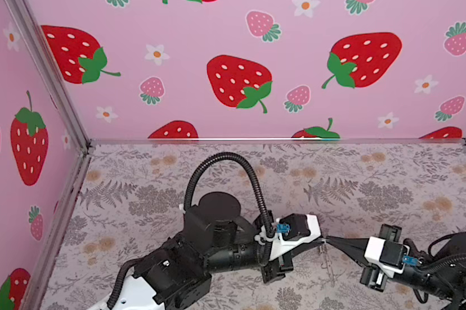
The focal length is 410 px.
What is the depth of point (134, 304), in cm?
49.5
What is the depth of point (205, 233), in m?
0.518
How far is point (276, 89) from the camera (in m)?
1.138
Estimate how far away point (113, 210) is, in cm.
108.5
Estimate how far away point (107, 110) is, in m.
1.193
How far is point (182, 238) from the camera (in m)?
0.559
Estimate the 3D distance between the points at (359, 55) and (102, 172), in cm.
77.6
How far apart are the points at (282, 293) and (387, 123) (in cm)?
62.1
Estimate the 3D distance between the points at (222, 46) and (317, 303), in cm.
66.5
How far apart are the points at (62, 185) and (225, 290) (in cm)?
59.8
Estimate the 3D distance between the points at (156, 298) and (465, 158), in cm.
104.2
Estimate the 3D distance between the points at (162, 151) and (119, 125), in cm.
15.9
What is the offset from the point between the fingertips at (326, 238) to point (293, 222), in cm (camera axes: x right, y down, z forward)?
-6.2, -3.8, -11.5
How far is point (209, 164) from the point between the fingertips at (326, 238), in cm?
25.5
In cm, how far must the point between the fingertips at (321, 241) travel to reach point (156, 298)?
28.0
